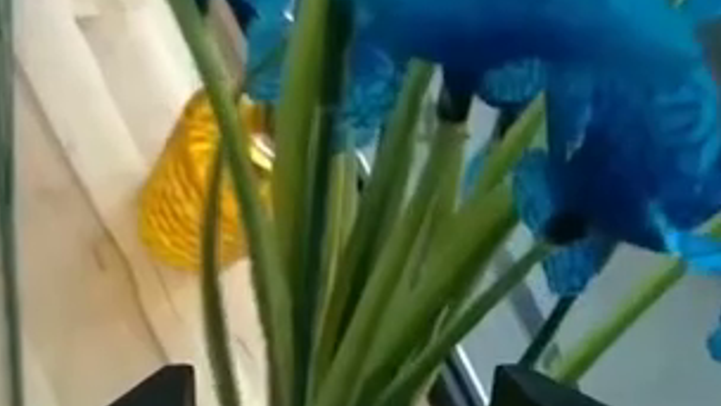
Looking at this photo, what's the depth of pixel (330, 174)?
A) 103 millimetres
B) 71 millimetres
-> A
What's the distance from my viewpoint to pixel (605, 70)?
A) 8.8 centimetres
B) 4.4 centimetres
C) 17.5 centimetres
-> A
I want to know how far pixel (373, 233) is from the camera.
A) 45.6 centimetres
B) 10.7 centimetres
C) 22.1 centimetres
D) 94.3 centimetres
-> B
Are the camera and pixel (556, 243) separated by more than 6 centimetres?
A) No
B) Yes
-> B
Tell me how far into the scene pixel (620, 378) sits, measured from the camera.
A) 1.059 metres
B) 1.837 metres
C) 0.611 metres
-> B
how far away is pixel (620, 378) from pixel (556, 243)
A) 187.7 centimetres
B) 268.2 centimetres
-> A
